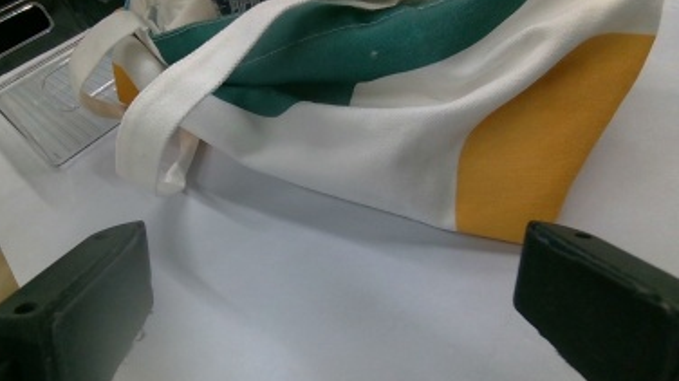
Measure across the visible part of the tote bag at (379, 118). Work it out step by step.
Actual size ≈ 20.5 cm
Edge pixels: (121, 118), (611, 118)
Apparent size = 611 − 121 = 490 px
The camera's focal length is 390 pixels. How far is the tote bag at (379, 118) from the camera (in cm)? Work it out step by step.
Depth = focal length × actual size ÷ apparent size = 390 × 20.5 ÷ 490 = 16.3 cm
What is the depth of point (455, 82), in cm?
15.3
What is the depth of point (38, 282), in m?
0.069
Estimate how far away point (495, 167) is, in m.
0.166
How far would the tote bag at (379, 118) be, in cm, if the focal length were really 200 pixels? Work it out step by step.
Depth = focal length × actual size ÷ apparent size = 200 × 20.5 ÷ 490 = 8.4 cm
